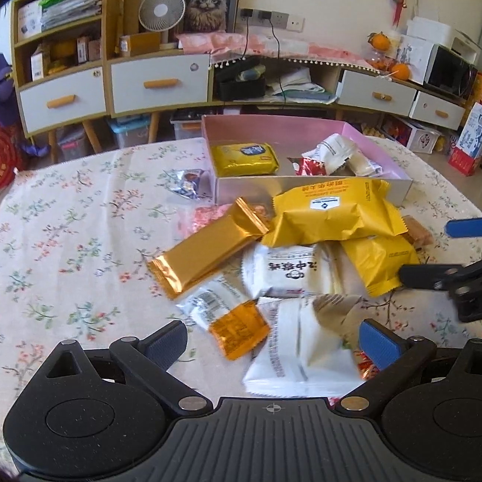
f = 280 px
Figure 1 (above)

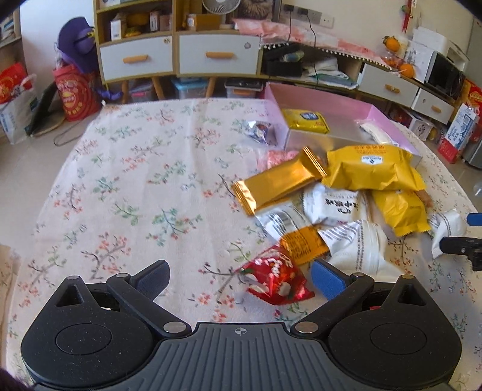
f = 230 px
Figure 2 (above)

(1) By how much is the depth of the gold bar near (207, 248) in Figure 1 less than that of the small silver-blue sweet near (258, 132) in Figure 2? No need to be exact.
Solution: 3 inches
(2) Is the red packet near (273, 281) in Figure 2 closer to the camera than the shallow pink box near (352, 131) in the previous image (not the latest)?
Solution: yes
